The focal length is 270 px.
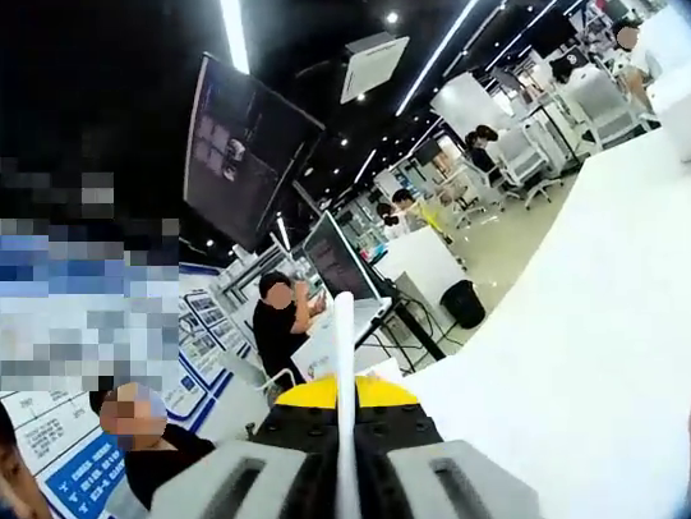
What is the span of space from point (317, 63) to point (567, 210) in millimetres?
2922

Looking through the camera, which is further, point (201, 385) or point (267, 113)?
point (201, 385)

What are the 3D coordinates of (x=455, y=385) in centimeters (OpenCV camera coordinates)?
(19.0, 21.9, 40.3)

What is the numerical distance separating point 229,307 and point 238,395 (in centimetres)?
200.6

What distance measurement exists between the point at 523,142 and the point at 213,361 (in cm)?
421.0

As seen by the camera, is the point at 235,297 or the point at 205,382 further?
the point at 235,297

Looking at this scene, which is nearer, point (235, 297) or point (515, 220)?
point (515, 220)

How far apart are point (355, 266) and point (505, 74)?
3314 millimetres

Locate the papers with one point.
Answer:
(342, 343)

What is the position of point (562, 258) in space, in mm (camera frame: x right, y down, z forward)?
(455, 0, 429)

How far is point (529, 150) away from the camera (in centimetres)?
226.6

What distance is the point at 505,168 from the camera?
253.1 centimetres

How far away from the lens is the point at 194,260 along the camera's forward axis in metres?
4.09

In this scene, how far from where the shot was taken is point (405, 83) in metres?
3.97

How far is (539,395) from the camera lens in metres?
0.25

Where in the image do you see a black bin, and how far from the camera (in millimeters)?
(460, 302), 1780 millimeters

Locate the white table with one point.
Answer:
(600, 330)

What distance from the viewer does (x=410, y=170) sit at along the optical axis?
4.90 metres

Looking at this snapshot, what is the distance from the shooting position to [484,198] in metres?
3.95

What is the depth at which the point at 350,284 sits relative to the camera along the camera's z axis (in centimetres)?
68.7
